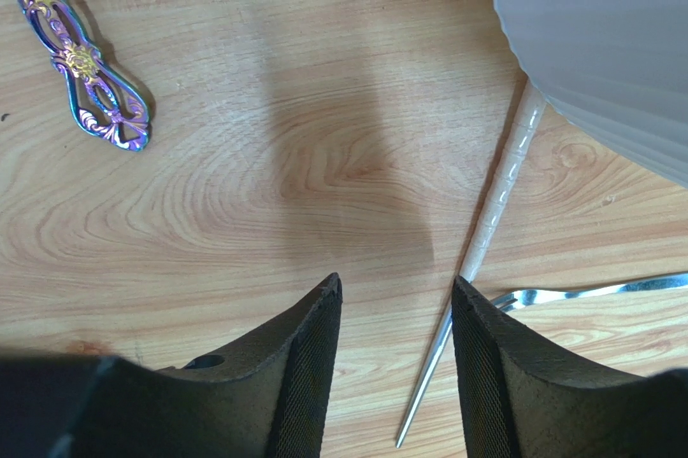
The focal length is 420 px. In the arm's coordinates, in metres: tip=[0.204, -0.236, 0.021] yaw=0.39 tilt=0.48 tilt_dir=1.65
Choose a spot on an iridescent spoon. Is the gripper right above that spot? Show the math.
Iridescent spoon: pixel (78, 64)
Spot straight below the gripper: (389, 264)
Gap right in the image ≈ -0.090 m
Gap up in the image ≈ 0.074 m
Image right, in the arm's axes = (cos(yaw), sin(yaw)) = (cos(0.39), sin(0.39)) = (0.925, 0.380)
Image up, in the arm's axes = (-sin(yaw), cos(yaw)) = (-0.380, 0.925)
Move = gap right × image right + gap up × image up = -0.090 × (0.925, 0.380) + 0.074 × (-0.380, 0.925) = (-0.111, 0.034) m
Target = tip + move = (0.204, -0.236) + (-0.111, 0.034) = (0.093, -0.202) m
Length of the move = √((-0.111)² + 0.034²) = 0.116 m
Lined up (within 0.02 m)? 0.116 ≥ 0.02, so no
